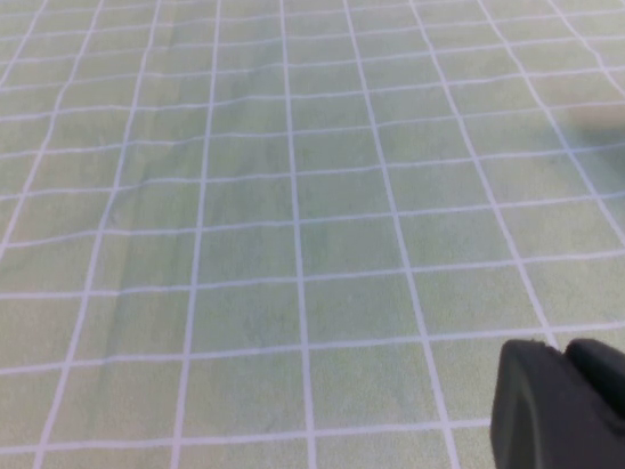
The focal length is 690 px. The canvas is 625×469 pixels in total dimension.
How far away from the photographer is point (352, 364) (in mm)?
277

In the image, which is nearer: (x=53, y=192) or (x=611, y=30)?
(x=53, y=192)

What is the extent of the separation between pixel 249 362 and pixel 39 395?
3.36 inches

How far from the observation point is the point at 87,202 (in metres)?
0.370

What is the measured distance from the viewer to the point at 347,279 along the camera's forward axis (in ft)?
1.031

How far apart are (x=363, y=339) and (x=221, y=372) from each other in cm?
6.0

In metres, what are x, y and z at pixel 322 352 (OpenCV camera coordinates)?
(0.004, 0.049, 0.283)

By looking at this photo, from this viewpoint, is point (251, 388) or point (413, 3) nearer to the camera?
point (251, 388)

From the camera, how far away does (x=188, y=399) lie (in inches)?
10.58

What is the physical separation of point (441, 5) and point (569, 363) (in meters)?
0.467

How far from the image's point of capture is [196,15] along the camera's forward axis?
54.5cm

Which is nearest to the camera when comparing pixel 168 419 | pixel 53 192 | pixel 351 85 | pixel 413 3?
pixel 168 419

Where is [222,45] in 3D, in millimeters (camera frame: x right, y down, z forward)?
(-65, -138, 504)

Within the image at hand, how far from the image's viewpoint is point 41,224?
1.177 ft

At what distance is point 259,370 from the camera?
0.912 feet

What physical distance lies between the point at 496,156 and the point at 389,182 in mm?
60

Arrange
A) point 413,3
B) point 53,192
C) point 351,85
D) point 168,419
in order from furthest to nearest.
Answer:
point 413,3 > point 351,85 > point 53,192 > point 168,419

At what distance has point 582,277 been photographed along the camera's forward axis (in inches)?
12.01

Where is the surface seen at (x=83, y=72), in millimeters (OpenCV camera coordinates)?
(-161, -114, 484)

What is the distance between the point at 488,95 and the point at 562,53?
0.234 feet

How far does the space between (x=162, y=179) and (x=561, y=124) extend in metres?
0.225

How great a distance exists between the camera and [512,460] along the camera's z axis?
0.337 feet

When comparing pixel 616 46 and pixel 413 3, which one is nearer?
pixel 616 46
